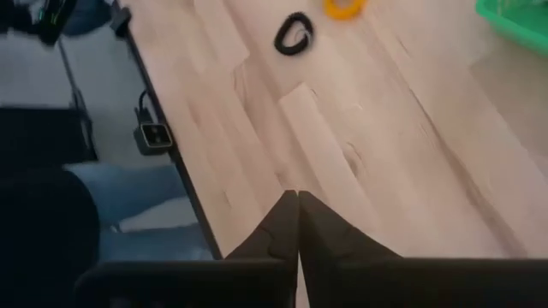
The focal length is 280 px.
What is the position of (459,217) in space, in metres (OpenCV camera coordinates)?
(0.179, 0.058, 0.260)

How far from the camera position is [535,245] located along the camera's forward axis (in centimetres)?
23.2

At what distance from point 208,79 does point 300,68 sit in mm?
154

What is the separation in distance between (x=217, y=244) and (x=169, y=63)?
0.309 metres

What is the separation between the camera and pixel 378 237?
0.985ft

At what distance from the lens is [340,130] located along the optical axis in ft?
1.036

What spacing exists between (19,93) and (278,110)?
3882 mm

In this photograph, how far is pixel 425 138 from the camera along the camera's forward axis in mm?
271

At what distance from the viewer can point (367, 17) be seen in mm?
292

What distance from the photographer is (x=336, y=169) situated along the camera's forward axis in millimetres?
321

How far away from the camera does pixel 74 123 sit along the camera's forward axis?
86.23 inches

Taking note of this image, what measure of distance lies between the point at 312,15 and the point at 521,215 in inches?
11.31

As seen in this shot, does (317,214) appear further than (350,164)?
No

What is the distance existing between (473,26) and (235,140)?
293mm

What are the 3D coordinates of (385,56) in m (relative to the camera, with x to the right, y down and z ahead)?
(0.119, -0.104, 0.285)

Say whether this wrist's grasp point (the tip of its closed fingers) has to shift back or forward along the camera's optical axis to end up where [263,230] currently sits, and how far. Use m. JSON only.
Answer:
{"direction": "back", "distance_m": 0.038}

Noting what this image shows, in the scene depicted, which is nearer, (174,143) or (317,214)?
(317,214)

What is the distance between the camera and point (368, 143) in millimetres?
300

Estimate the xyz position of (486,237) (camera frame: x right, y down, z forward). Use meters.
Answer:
(0.197, 0.074, 0.250)

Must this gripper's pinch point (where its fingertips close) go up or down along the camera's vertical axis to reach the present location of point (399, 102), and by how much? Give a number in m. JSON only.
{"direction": "up", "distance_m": 0.074}

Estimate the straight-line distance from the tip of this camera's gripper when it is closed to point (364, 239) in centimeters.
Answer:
4.3

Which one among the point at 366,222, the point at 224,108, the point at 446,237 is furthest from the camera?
the point at 224,108

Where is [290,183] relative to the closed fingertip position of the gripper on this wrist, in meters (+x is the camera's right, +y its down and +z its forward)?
(0.015, 0.016, 0.245)

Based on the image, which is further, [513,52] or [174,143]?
[174,143]

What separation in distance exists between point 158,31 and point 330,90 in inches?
13.22

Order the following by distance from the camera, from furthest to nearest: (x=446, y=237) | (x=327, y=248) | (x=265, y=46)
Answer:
(x=265, y=46) → (x=446, y=237) → (x=327, y=248)

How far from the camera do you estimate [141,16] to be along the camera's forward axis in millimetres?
500
